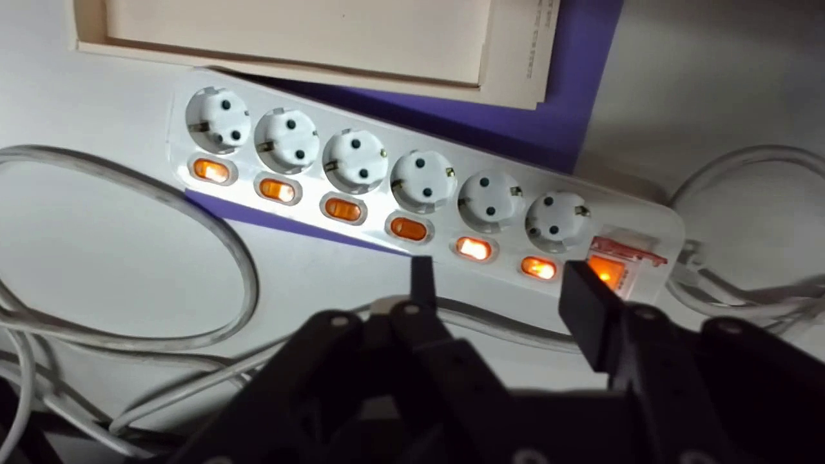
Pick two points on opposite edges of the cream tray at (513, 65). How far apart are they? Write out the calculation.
Actual size ≈ 26.6 cm
Edges: (104, 54), (550, 54)
Size in the image = 550 - 104 = 446 px
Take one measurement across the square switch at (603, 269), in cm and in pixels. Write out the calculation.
Actual size ≈ 2.5 cm
Edges: (588, 262), (624, 279)
Size in the image = sqrt((624 - 588)^2 + (279 - 262)^2) = 40 px
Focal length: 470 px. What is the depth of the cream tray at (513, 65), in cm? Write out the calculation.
Depth = focal length * actual size / size in the image = 470 * 26.6 / 446 = 28.0 cm
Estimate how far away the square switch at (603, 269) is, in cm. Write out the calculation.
Depth = focal length * actual size / size in the image = 470 * 2.5 / 40 = 29.4 cm
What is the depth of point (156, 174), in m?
0.331
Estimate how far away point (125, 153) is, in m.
0.328
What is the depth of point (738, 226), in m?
0.317
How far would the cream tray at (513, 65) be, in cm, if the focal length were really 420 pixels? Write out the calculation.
Depth = focal length * actual size / size in the image = 420 * 26.6 / 446 = 25.0 cm
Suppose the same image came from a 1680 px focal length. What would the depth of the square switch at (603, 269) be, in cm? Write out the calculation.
Depth = focal length * actual size / size in the image = 1680 * 2.5 / 40 = 105.0 cm
